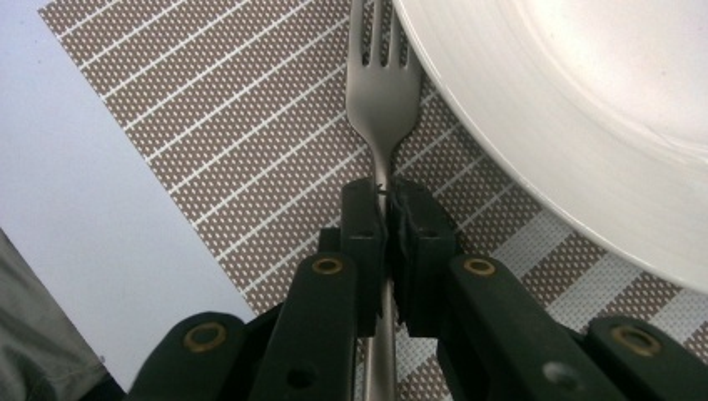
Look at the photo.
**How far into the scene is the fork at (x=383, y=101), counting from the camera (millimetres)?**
99 mm

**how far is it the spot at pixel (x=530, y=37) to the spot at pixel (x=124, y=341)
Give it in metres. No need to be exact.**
0.15 m

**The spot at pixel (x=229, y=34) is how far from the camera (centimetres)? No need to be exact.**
12 cm

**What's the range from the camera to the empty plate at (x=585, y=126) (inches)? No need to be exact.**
4 in

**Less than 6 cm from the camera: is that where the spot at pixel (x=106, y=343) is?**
no

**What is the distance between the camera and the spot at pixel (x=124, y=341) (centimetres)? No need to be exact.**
11 cm

